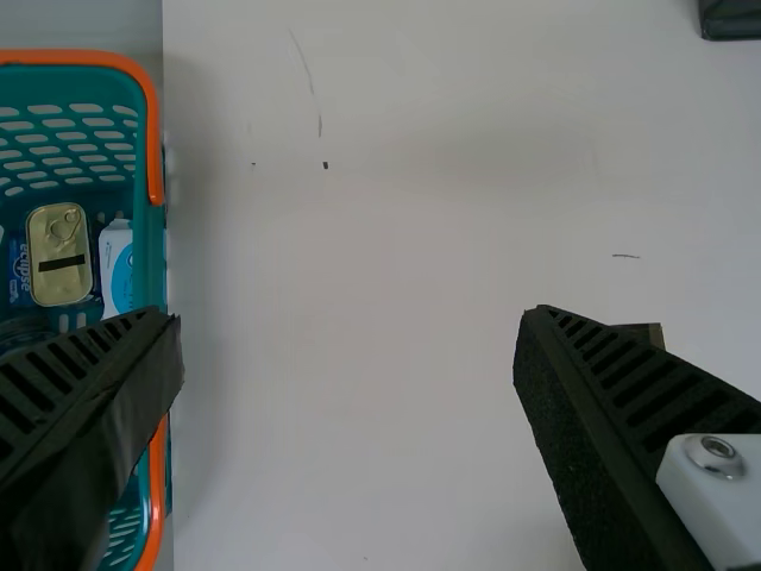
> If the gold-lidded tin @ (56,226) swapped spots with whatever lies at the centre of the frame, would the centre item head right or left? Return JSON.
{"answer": "left"}
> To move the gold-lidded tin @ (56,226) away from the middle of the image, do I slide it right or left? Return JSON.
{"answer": "left"}
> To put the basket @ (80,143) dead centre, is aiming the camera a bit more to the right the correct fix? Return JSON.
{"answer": "no"}
